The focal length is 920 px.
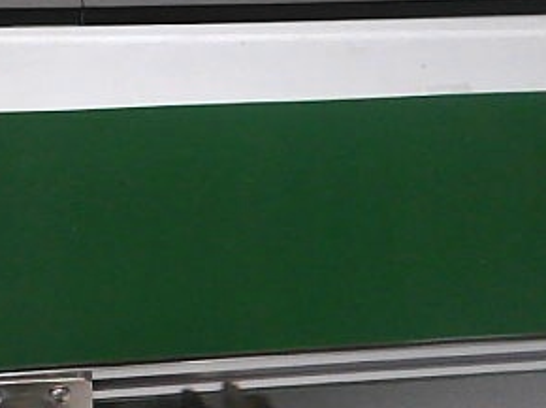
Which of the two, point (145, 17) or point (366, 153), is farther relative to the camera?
point (145, 17)

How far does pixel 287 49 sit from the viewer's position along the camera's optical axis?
602 millimetres

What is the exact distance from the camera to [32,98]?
0.542 metres

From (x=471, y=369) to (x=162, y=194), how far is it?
0.480ft

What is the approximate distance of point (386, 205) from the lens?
404 millimetres

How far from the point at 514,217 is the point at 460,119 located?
2.64 inches

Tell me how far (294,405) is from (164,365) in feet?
0.308

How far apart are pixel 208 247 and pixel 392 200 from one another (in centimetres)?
8.6

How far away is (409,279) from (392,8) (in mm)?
316

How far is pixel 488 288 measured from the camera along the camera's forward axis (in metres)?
0.375

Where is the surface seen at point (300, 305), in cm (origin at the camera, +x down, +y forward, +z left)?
(4.0, 36.0, -1.1)

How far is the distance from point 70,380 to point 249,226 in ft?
0.338

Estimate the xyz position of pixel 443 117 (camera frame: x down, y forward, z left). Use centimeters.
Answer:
(-4.1, 45.3, -8.1)

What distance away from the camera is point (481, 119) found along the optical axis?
1.490 feet

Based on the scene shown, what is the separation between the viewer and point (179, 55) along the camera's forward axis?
58.8cm

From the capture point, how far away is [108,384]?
13.16 inches

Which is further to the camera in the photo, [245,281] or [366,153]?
[366,153]

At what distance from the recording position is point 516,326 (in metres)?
0.362

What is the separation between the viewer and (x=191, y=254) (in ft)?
1.224

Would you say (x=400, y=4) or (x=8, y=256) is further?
(x=400, y=4)

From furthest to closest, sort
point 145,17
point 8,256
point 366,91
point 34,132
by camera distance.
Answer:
1. point 145,17
2. point 366,91
3. point 34,132
4. point 8,256

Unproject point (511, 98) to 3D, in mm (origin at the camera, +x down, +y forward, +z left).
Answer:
(-51, 467, -116)

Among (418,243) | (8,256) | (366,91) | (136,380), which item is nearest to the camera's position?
(136,380)
